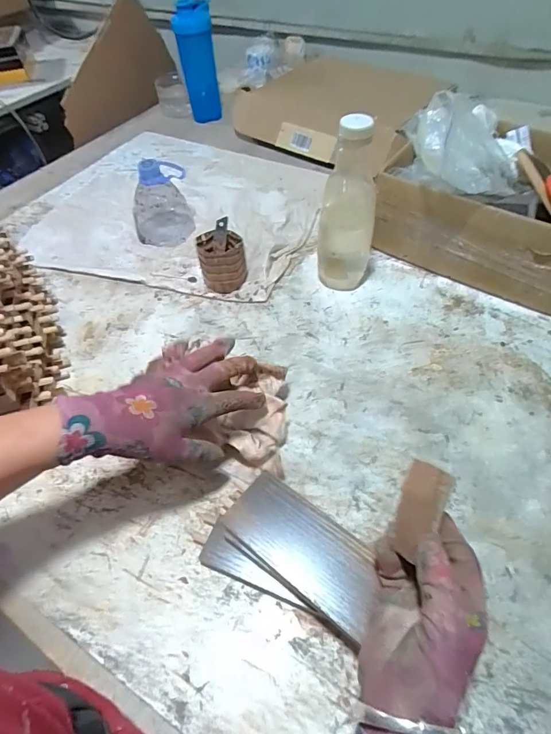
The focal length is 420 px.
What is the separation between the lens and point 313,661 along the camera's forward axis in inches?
13.76

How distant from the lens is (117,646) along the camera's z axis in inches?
14.17

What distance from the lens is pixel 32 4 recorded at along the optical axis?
1.856m

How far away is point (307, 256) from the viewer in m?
0.701

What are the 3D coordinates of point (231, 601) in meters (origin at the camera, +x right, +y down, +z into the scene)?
(-0.040, 0.212, 0.380)

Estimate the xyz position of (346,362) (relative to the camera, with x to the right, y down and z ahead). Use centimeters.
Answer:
(9.4, -0.6, 55.0)

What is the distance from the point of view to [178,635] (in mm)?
363

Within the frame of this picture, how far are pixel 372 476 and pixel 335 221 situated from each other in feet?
1.081

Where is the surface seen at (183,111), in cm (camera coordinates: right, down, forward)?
(-23.5, -65.5, 107.5)

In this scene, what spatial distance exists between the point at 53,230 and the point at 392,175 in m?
0.625

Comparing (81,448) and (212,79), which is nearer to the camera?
(81,448)

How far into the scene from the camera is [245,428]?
1.481ft

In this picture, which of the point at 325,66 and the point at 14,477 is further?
the point at 325,66

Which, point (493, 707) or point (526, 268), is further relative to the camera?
point (526, 268)

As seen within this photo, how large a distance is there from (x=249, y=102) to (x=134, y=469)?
909mm

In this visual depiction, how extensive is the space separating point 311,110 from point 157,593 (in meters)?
1.023

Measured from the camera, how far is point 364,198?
0.559 meters

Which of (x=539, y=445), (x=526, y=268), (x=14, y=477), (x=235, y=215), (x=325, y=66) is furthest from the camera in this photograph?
(x=325, y=66)

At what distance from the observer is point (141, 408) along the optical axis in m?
0.349

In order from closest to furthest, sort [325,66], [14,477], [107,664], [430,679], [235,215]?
[430,679]
[14,477]
[107,664]
[235,215]
[325,66]

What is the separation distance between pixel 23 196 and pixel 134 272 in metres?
0.419

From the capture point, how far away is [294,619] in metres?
0.369

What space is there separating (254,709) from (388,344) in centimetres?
41.7
